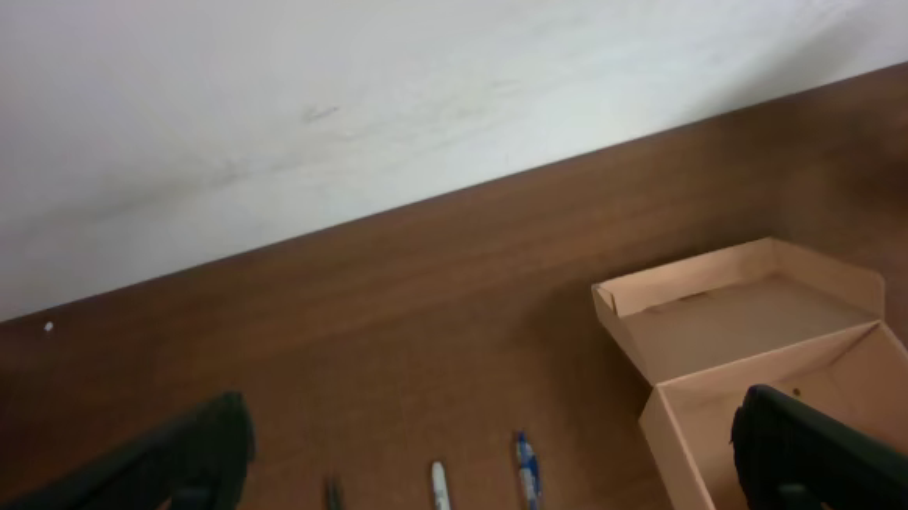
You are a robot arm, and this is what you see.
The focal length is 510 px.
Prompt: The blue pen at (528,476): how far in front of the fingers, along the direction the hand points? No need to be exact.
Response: It's 0.24 m.

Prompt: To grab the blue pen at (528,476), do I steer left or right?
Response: Right, no doubt.

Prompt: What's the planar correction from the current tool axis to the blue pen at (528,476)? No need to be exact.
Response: Shift 0.03 m right and 0.32 m down.

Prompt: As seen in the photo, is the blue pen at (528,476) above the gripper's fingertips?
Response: No.

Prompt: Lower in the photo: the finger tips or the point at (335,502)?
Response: The point at (335,502) is lower in the photo.

